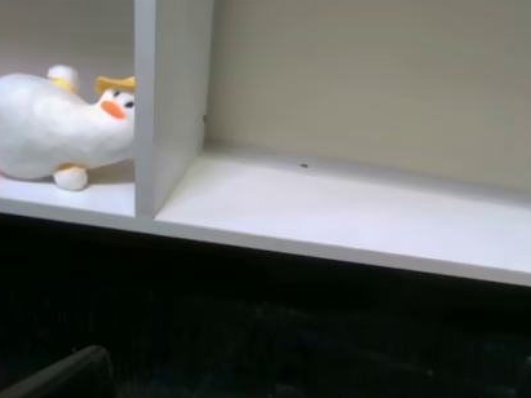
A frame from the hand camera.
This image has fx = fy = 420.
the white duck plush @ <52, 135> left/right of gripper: left
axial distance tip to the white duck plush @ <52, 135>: 223 mm
